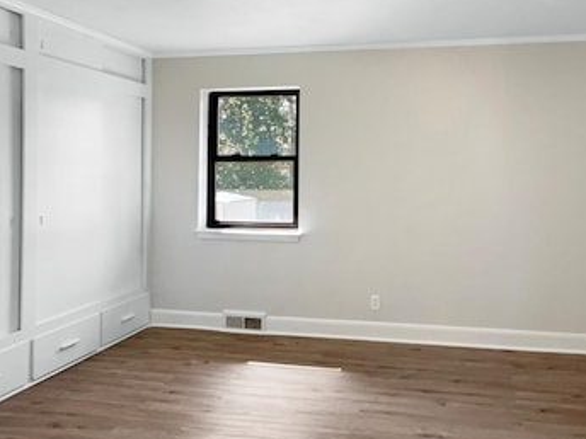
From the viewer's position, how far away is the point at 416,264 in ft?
12.0

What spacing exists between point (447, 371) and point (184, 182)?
2.73 meters

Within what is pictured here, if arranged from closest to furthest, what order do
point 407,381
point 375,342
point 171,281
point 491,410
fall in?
1. point 491,410
2. point 407,381
3. point 375,342
4. point 171,281

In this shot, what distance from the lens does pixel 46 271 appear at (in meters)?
3.56

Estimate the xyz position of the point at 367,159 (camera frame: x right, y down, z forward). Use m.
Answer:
(0.64, -0.51, 3.71)

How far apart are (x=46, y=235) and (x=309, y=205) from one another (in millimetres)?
1818

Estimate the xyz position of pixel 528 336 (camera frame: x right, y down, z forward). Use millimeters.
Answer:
(1853, 917, 3348)

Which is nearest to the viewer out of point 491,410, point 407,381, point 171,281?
point 491,410

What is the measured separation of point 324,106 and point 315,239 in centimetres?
114

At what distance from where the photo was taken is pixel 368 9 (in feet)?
9.01

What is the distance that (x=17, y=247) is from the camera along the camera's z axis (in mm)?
3356

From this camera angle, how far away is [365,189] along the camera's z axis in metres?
3.74

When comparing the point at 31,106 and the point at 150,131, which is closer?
the point at 31,106

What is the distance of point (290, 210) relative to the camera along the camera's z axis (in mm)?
4166

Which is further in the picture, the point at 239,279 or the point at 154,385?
the point at 239,279

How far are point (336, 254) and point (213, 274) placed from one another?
1132 millimetres

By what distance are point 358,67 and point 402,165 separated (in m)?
0.91

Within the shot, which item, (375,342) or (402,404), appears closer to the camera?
(402,404)

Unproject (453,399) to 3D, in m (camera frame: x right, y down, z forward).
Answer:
(1.01, 1.10, 2.77)

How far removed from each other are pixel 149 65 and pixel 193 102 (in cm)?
54

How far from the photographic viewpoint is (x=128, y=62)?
13.5 ft

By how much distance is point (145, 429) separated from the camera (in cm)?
280

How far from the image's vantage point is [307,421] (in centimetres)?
270
